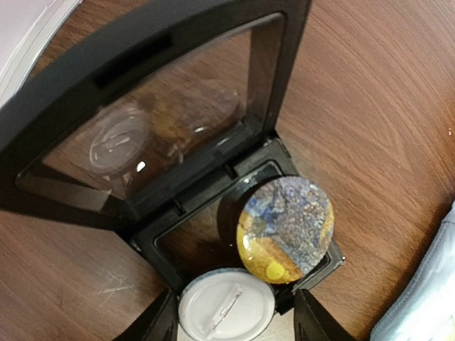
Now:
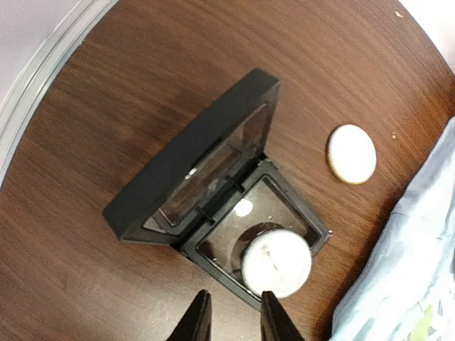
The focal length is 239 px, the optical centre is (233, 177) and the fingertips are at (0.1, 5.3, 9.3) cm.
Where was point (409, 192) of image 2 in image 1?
out of view
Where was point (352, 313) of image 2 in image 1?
[394, 335]
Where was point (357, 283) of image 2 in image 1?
[400, 301]
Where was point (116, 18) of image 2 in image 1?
out of view
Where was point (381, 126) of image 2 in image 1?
[439, 119]
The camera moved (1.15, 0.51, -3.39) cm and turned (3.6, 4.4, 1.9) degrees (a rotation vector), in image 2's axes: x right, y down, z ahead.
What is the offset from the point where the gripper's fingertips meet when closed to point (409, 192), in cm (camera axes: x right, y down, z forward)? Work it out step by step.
Same point in image 1: out of view, so can't triangulate
Estimated depth ≈ 16.9 cm
Right of the camera ≈ 15.3 cm
Down from the camera ≈ 1.3 cm
From the fingertips = (right, down, depth) - fingertips = (15.3, 1.3, 16.9) - (0.1, 5.3, 9.3) = (15.2, -4.0, 7.6) cm
If I closed now, would that point be between the fingertips? no
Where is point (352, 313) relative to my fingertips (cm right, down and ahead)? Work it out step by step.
Same point in image 1: (394, 335)
Lens distortion: too large to triangulate
Estimated depth ≈ 14.2 cm
Right of the camera ≈ 8.8 cm
Down from the camera ≈ 10.0 cm
From the fingertips = (right, down, depth) - fingertips = (8.8, 10.0, 14.2) - (0.1, 5.3, 9.3) = (8.7, 4.7, 4.9) cm
If I closed now, would that point be between the fingertips? no
